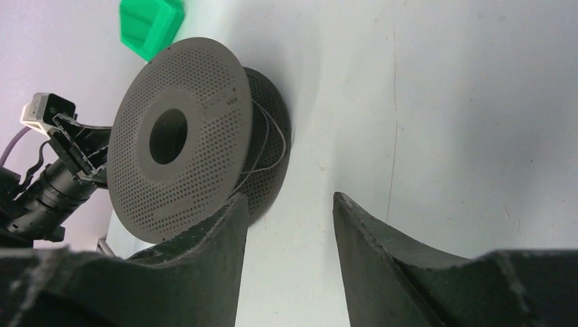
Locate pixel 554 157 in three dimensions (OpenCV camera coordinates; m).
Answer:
(0.129, -0.004, 0.142)

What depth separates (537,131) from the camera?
149mm

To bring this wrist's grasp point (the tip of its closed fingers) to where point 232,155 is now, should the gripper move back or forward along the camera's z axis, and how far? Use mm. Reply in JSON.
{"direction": "forward", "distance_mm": 76}

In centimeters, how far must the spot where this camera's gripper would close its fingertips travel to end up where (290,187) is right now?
12.2

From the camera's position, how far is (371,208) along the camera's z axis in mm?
209

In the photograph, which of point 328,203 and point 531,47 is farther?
point 328,203

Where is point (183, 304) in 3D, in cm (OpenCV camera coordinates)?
(-2.2, 2.9, 6.0)

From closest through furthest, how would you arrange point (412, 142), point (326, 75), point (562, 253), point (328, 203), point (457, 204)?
point (562, 253)
point (457, 204)
point (412, 142)
point (328, 203)
point (326, 75)

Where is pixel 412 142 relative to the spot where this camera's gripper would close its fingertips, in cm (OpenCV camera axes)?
(8.1, -3.2, 4.6)

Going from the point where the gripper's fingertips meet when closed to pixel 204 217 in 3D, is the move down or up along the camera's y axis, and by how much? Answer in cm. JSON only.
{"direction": "down", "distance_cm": 2.4}

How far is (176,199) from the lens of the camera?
24.5 cm

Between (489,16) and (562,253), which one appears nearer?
(562,253)

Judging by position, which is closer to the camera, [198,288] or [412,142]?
[198,288]

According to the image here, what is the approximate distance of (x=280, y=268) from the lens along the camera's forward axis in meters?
0.263

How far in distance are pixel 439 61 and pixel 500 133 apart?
0.205 ft

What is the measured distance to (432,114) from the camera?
0.189m

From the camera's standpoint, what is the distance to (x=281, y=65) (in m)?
0.314

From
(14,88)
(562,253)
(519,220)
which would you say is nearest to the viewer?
(562,253)

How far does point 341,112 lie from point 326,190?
0.216 ft

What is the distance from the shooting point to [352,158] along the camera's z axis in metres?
0.229

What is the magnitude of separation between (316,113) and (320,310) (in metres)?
0.163

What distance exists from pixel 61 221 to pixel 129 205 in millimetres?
174

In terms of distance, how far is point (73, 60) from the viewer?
656 millimetres

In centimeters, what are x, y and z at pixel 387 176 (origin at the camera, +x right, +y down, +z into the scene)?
(6.7, 0.8, 20.4)

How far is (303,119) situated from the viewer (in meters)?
0.276

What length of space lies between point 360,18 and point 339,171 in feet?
0.430

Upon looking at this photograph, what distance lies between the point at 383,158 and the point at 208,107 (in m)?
0.146
